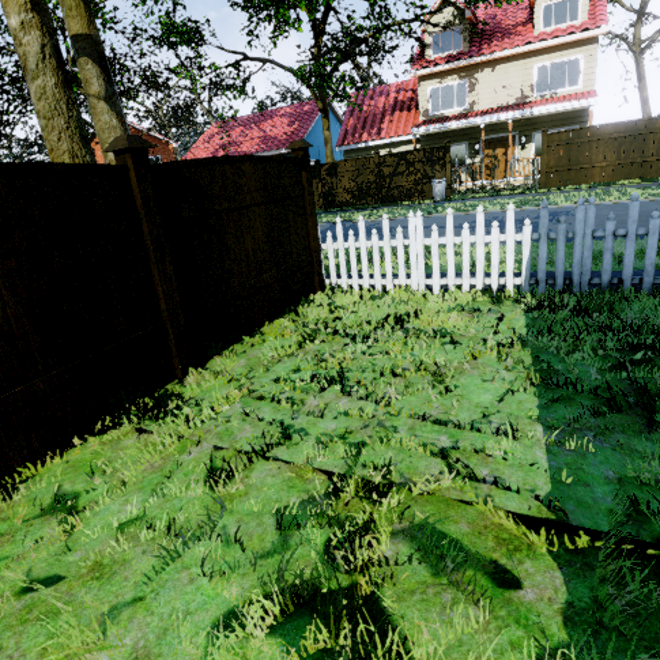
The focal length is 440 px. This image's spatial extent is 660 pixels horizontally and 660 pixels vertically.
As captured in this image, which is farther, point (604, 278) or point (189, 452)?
point (604, 278)

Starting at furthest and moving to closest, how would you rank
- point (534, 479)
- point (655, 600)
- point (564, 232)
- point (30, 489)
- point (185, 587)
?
point (564, 232) > point (30, 489) > point (534, 479) > point (185, 587) > point (655, 600)

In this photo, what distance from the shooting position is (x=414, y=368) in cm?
400

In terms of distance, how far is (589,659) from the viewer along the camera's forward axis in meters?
1.58

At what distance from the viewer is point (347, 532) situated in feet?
7.37

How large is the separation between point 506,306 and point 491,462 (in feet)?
10.9

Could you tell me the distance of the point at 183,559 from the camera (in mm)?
2166

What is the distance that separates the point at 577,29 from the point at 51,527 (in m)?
25.9

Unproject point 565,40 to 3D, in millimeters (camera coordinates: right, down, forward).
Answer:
(10509, -13038, 19953)

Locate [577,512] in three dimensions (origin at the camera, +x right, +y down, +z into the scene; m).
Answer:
(1.21, 0.89, 2.25)

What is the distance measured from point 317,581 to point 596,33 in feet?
83.0

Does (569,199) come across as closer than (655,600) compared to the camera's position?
No

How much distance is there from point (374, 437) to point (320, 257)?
4.33m

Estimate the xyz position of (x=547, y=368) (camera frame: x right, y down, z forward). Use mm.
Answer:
(1799, 316, 3764)

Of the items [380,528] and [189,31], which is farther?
[189,31]

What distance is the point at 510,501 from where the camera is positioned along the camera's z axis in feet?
7.71

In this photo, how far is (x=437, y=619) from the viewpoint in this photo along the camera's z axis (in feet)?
5.56

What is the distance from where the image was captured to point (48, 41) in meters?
4.60

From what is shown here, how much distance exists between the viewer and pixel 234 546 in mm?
2222

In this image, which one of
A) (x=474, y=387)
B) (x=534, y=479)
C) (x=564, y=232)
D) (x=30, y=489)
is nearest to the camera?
(x=534, y=479)

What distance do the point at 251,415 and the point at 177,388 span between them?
0.93m

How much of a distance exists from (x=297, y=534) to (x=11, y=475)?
2.10 metres

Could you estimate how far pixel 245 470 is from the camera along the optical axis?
280 cm
